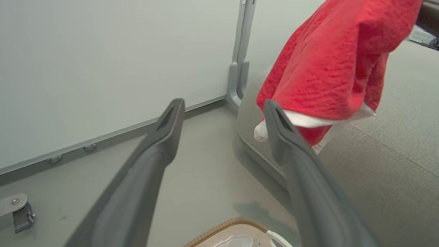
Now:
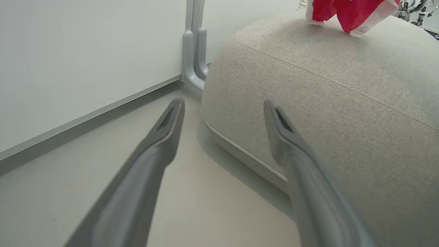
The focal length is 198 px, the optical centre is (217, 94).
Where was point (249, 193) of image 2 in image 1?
[267, 194]
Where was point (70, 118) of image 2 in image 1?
[147, 118]
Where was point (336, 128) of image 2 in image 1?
[325, 145]
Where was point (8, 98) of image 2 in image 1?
[118, 101]
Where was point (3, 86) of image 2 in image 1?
[117, 94]
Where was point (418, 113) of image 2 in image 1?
[388, 140]
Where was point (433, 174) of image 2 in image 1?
[398, 189]
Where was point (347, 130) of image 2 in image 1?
[333, 147]
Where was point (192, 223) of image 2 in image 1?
[218, 205]
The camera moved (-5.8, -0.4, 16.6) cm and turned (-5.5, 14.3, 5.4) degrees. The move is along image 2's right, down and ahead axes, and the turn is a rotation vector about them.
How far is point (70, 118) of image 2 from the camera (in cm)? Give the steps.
Match in image 1: (147, 118)
Lens distortion: too large to triangulate
Depth: about 47.1 cm
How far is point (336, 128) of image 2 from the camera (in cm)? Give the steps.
Match in image 1: (325, 145)
Lens distortion: small
Without the rotation = (325, 145) rotated by (5.5, -14.3, -5.4) degrees = (269, 114)
Parallax in x = 269 - 336 = -67 px
Pixels from centre = 269 - 217 = 52 px
Depth = (focal length * move right - pixels from centre * move ahead) / parallax = (198 * (-5.8) - 52 * 16.6) / (-67) = (-1148.4 - 863.2) / (-67) = -2011.6 / (-67) = 30.0 cm
